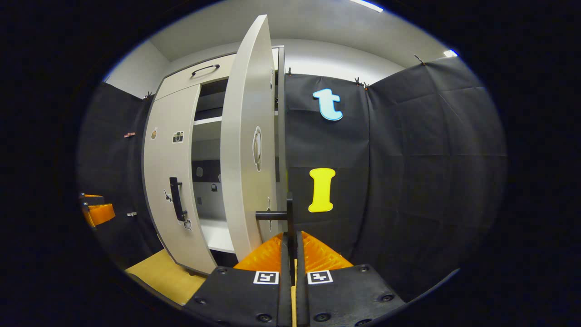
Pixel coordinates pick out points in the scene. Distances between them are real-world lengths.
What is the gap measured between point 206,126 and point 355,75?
1334 millimetres

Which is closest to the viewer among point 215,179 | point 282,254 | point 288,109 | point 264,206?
point 282,254

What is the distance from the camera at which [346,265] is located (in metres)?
0.067

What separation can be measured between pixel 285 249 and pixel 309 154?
0.753 meters

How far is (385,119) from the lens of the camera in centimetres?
79.6

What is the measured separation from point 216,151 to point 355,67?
4.905ft

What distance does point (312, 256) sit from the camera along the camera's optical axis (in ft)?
0.275

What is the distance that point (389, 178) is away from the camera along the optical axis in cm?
74.7

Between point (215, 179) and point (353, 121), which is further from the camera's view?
point (353, 121)

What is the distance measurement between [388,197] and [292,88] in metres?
1.007

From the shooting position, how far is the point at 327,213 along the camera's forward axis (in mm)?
842

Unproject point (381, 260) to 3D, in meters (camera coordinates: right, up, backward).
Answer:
(0.590, -0.693, -0.623)

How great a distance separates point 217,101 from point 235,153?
24.28 inches

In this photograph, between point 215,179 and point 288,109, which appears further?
point 288,109

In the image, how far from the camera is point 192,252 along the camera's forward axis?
12.93 inches

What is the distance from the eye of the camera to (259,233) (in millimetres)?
129

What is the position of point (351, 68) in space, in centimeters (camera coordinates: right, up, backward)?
(57.9, 108.7, -101.2)

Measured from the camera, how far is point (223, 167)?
94 mm

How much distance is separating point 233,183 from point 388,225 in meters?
0.955

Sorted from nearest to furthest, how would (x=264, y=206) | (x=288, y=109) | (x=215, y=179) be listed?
(x=264, y=206), (x=215, y=179), (x=288, y=109)

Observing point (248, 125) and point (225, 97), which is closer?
point (225, 97)

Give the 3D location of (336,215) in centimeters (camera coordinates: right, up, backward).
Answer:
(28.4, -34.6, -85.0)

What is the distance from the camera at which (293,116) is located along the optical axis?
0.818m
